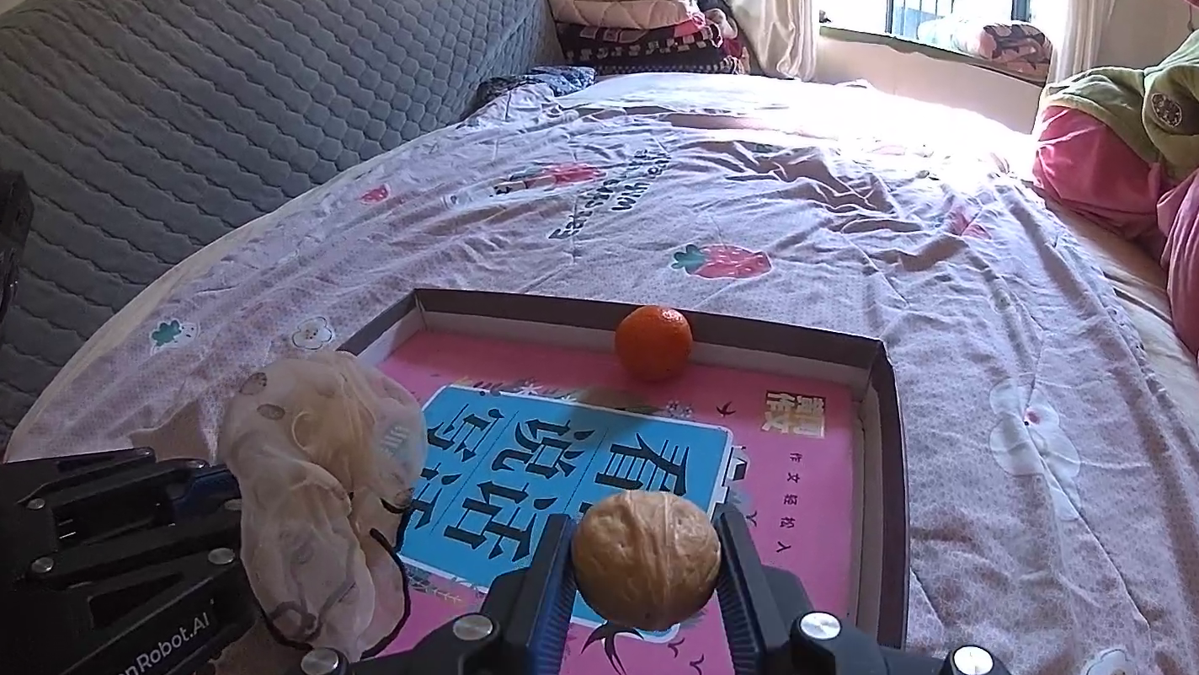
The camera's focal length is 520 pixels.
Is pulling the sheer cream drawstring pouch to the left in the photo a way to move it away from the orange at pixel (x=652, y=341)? yes
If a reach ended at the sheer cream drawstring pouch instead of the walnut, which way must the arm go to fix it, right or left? right
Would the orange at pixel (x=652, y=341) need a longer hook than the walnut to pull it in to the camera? yes
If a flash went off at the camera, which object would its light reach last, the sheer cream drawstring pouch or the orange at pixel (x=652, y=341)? the orange
